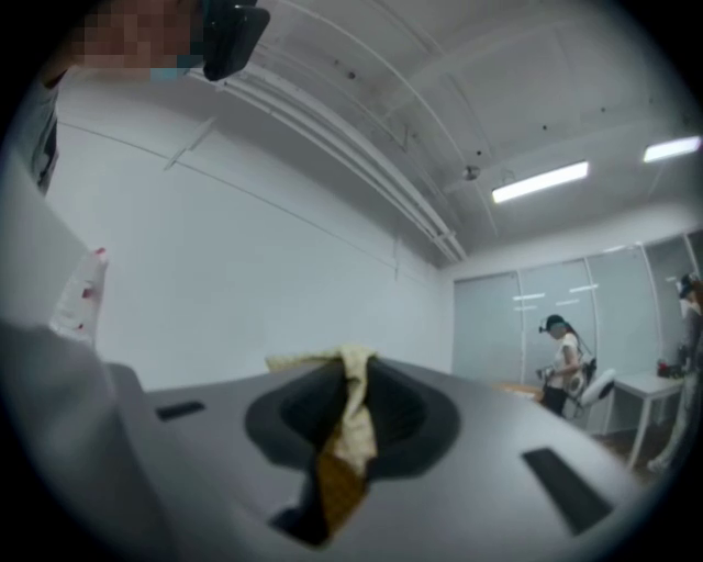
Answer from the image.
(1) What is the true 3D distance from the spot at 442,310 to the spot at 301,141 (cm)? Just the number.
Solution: 325.9
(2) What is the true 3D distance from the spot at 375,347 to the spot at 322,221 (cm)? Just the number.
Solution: 137.1
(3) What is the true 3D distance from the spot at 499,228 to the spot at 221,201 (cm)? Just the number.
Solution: 369.3
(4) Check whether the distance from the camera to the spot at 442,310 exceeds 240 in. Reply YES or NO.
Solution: NO
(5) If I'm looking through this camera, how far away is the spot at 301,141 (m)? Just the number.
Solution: 1.518
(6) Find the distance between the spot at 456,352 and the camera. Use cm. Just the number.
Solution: 229.7
